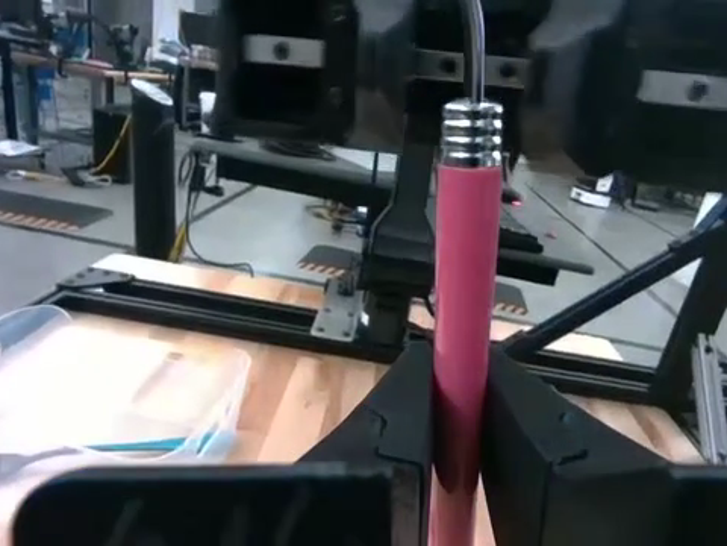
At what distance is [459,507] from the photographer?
0.09 meters

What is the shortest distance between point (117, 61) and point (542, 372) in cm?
487.1

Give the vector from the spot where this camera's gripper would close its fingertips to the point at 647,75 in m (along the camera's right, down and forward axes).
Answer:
(0.067, -0.081, 0.034)

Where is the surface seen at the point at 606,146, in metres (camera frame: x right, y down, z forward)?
(0.077, -0.040, 0.149)

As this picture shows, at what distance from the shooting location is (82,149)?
13.915 ft

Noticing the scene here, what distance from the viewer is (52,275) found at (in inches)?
98.04

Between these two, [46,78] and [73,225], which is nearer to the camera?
[73,225]

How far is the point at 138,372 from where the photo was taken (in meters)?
0.49

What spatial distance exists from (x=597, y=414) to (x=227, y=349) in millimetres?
421

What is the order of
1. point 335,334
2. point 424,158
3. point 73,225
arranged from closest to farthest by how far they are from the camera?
point 424,158 < point 335,334 < point 73,225

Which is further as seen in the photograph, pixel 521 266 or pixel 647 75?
pixel 521 266

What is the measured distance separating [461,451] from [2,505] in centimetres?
37.4

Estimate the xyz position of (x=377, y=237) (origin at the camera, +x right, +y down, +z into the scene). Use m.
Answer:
(0.016, -0.037, 0.515)

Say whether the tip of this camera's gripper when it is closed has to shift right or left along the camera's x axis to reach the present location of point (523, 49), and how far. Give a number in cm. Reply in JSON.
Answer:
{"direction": "right", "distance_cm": 3.1}

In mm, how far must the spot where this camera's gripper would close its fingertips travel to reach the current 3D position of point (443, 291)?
30

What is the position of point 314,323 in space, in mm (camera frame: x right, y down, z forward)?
(-57, 60, 589)

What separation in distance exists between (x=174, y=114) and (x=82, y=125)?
10.708 feet

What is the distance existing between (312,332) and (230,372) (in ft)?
0.33

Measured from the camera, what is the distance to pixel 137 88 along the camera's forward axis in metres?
1.67

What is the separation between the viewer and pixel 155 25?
4.63m

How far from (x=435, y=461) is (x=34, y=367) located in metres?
0.50

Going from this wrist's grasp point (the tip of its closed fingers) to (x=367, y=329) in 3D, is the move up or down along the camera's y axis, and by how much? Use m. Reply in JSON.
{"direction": "down", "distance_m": 0.047}

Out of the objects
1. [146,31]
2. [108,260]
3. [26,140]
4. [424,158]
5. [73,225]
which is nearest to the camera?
[424,158]

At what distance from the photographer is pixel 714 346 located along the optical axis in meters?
0.52

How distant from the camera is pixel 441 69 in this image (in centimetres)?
16.5

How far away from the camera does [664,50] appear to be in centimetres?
14.0

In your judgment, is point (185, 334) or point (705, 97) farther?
point (185, 334)
